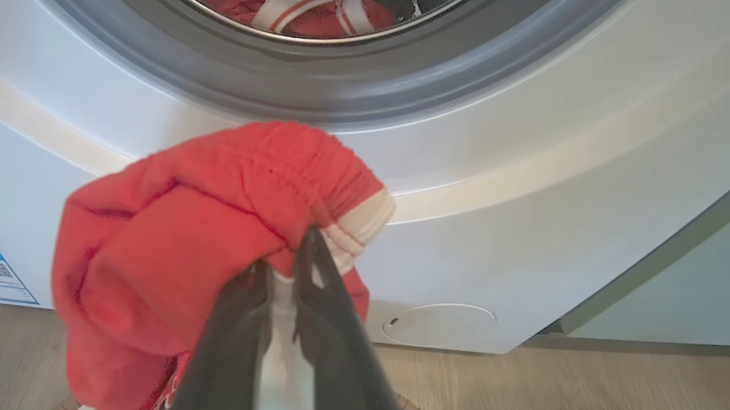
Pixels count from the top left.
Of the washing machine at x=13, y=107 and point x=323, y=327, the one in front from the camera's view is point x=323, y=327.
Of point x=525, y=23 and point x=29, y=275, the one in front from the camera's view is point x=525, y=23.
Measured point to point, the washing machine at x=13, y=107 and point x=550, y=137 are 33.2 centimeters apart.
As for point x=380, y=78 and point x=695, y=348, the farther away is point x=695, y=348.
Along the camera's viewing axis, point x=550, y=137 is 27.6 centimeters out.
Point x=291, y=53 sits 27.3 centimeters from the camera.
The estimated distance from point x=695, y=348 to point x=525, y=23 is 65.2 centimeters.
